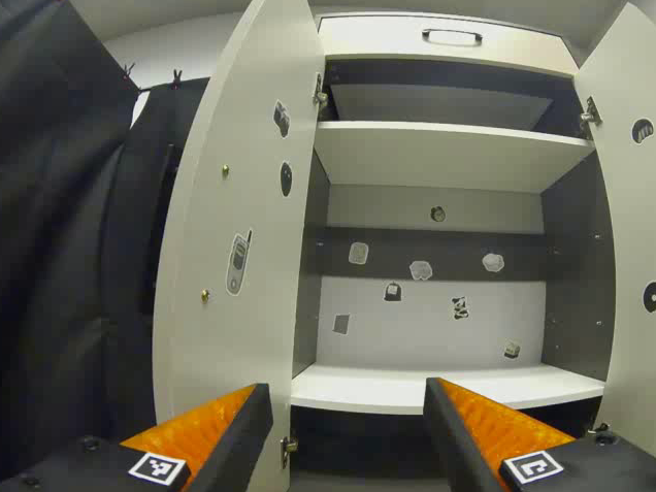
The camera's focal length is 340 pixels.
measured depth of the handle at x=452, y=37: 48.3 cm
measured depth of the spot at pixel x=356, y=354: 66.7 cm
measured depth of the white shoe cabinet at x=447, y=158: 55.1 cm
measured depth of the spot at pixel x=110, y=289: 87.2 cm
measured depth of the spot at pixel x=511, y=227: 66.1 cm
measured depth of the spot at pixel x=197, y=227: 22.0 cm
the spot at pixel x=468, y=281 observed depth: 65.8 cm
